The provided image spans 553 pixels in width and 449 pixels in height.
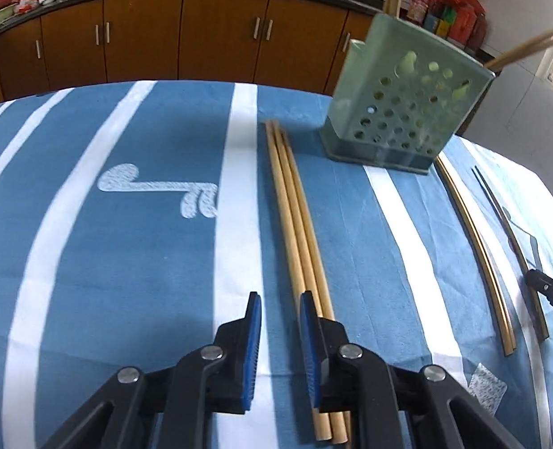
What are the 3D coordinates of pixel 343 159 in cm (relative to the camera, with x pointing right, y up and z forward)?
(6.5, 6.3, 25.5)

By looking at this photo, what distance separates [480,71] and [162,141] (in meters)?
0.30

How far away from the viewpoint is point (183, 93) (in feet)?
0.96

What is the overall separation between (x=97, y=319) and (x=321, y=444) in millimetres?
138

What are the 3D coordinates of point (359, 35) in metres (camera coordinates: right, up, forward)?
(0.415, 0.973, 1.113)

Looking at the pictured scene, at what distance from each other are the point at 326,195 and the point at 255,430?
0.584 feet

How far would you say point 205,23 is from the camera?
986 millimetres

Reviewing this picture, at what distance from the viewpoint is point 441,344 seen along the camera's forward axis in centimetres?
15.2

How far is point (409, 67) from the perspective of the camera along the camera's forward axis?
0.18m

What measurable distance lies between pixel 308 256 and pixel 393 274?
0.217 feet

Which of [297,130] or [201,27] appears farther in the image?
[201,27]

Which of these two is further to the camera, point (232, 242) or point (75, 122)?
point (75, 122)

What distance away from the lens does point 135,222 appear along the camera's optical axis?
0.17 metres

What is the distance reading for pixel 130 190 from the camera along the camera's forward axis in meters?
0.19

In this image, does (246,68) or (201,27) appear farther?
(246,68)

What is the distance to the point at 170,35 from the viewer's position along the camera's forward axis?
99.4 centimetres

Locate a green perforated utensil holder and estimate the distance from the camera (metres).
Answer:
(403, 116), 0.222 metres

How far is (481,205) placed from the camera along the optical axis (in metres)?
0.28
